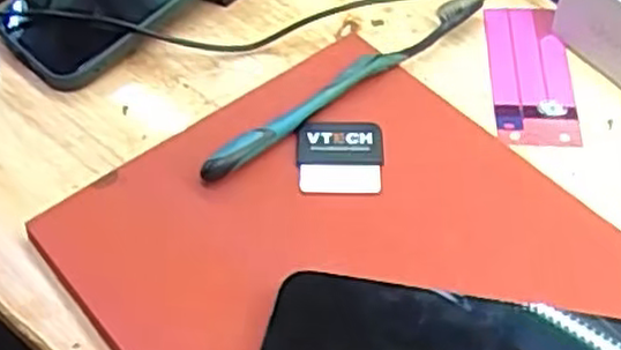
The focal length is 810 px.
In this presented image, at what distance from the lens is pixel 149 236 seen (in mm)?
354

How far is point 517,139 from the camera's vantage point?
1.301 ft

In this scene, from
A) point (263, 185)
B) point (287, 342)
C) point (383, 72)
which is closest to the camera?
point (287, 342)

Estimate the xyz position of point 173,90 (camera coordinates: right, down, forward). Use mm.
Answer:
(-71, -43, 420)

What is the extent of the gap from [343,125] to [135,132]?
0.336 ft

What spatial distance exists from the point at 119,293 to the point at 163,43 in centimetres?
15.0

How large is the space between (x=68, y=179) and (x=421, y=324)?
179 mm

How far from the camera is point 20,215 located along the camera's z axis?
36.9cm

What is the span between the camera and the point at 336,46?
43.0 cm

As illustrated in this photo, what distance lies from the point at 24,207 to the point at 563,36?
0.287 meters

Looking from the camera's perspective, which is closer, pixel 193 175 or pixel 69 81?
pixel 193 175

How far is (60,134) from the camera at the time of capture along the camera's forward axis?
1.307 ft

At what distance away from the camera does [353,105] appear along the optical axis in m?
0.395

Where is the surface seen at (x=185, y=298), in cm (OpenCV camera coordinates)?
(-5.1, 5.0, 33.0)

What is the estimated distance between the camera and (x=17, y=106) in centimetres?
40.9

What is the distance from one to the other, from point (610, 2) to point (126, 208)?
254 mm

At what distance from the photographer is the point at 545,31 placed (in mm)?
447

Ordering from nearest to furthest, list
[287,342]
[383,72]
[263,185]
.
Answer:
[287,342]
[263,185]
[383,72]

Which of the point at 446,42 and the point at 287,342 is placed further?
the point at 446,42

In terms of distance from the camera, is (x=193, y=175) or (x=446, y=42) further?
(x=446, y=42)

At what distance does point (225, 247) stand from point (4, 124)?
140 millimetres

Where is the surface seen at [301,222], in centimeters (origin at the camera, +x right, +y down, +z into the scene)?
(-0.4, 2.1, 35.5)

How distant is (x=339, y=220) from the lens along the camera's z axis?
354 millimetres
